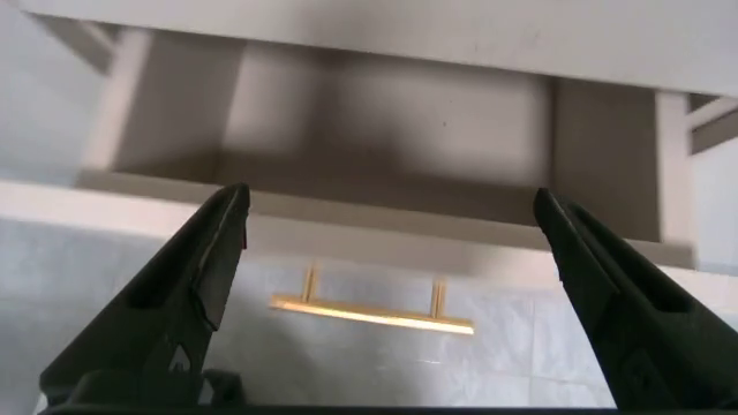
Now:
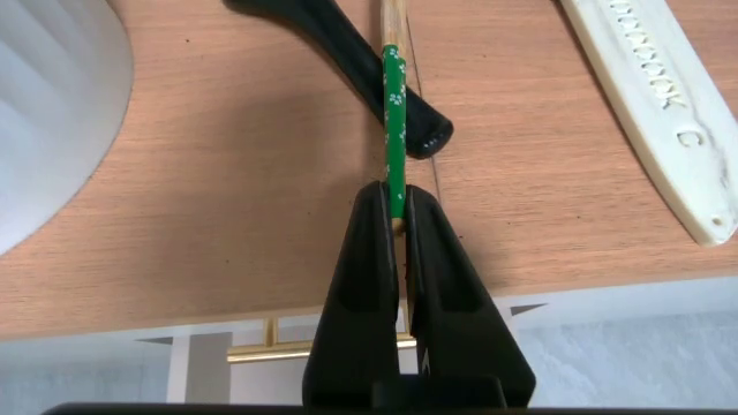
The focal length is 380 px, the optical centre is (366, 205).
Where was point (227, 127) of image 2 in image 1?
out of view
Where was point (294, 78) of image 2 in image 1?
out of view
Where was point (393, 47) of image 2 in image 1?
out of view
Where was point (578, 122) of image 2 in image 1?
out of view
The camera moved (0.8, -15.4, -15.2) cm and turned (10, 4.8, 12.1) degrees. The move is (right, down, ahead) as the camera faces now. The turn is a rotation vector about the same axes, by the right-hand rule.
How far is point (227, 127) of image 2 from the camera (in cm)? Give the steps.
Same point in image 1: out of view, so can't triangulate
Depth ~ 18.0 cm
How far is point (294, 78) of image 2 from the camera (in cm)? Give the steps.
Same point in image 1: out of view, so can't triangulate
Depth ~ 19.1 cm
